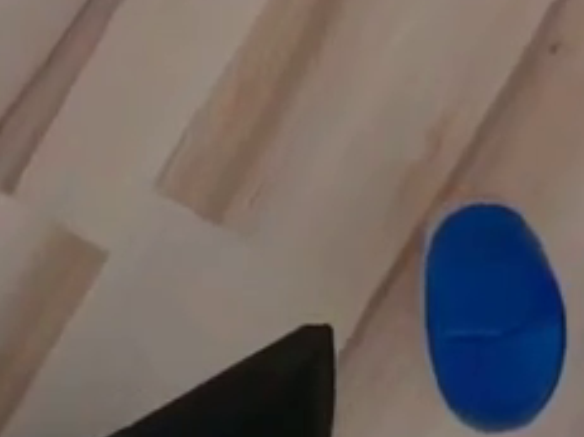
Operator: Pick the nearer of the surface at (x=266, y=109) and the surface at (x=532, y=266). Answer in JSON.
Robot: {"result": "surface at (x=532, y=266)"}
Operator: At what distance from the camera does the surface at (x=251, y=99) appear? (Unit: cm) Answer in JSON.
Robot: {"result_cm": 32.3}
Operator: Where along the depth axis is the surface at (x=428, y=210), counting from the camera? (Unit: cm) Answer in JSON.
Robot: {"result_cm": 31.6}
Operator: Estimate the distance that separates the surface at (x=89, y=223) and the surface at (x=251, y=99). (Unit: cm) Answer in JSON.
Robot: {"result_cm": 7.6}
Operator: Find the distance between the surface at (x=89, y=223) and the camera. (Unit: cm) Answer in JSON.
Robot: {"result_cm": 33.2}
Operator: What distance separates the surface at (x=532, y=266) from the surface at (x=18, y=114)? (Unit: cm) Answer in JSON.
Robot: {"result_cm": 20.3}
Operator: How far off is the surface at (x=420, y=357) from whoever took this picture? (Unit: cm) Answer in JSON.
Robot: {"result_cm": 31.9}
